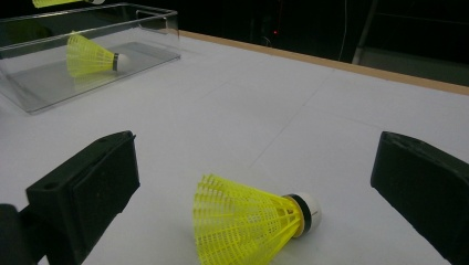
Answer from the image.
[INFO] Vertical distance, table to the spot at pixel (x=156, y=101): 0 cm
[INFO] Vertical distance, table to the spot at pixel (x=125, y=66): 2 cm
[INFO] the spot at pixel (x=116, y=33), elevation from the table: 7 cm
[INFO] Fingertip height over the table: 8 cm
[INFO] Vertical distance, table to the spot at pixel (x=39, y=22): 6 cm
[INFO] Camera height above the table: 16 cm
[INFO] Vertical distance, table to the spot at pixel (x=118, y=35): 6 cm
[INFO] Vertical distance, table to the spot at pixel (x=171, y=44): 3 cm
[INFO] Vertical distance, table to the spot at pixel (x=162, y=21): 7 cm
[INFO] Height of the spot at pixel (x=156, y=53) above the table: 2 cm
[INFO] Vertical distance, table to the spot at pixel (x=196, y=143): 0 cm
